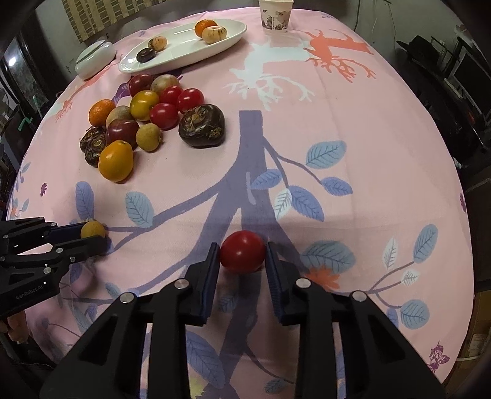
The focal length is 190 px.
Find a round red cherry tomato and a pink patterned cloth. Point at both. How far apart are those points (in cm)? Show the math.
Round red cherry tomato: at (242, 252), depth ≈ 10.9 cm
Pink patterned cloth: at (331, 162), depth ≈ 15.3 cm
Offset across the image ≈ 10.2 cm
Depth offset = 15.3 - 10.9 = 4.4 cm
Total distance = √(offset across the image² + depth offset²) = √(10.2² + 4.4²) = 11.1 cm
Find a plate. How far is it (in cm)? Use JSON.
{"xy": [184, 49], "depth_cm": 26.7}
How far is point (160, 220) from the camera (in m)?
0.150
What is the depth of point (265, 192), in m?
0.151
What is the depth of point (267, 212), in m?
0.145
